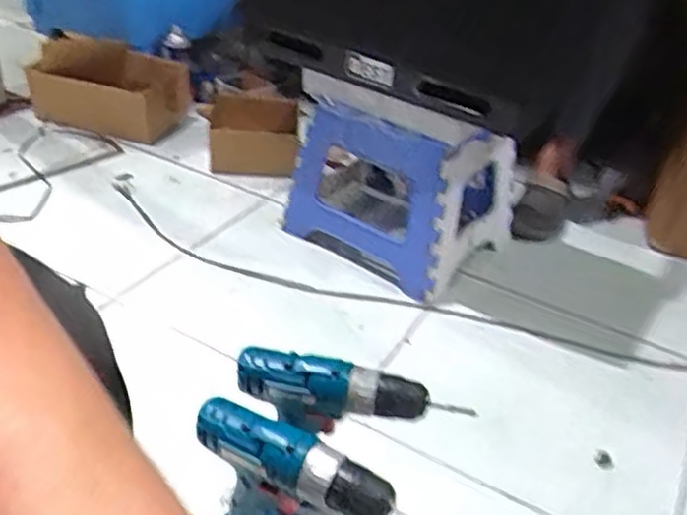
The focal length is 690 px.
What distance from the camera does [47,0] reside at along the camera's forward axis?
5.339 ft

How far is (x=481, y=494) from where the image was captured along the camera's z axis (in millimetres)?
804

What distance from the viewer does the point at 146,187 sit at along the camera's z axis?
4.345ft

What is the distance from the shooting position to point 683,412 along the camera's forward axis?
962 millimetres

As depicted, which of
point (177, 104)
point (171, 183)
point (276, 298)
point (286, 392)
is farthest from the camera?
point (177, 104)

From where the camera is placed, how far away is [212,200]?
127.1cm

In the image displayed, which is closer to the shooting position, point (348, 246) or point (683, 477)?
point (683, 477)

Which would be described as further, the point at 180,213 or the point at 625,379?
the point at 180,213

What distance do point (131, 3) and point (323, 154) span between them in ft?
2.251

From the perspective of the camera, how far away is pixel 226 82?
158.8 cm

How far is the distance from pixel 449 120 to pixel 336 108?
0.639ft

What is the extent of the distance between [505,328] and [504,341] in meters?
0.027

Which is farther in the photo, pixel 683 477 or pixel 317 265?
pixel 317 265

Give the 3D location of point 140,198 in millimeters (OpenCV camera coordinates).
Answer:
(-379, -111, 1281)

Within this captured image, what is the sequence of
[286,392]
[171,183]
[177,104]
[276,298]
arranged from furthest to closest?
1. [177,104]
2. [171,183]
3. [276,298]
4. [286,392]

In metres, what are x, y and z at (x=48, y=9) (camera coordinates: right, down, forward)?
(-0.704, -0.594, 1.643)

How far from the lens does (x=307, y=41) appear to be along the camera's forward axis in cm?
102.2

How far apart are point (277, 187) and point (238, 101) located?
32.9cm

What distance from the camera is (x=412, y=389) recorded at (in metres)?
0.644

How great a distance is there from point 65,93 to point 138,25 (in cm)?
22.2

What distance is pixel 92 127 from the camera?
1458mm

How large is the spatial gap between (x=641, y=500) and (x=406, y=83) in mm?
609

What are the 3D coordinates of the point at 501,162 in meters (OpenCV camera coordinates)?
(0.275, -0.165, 1.195)
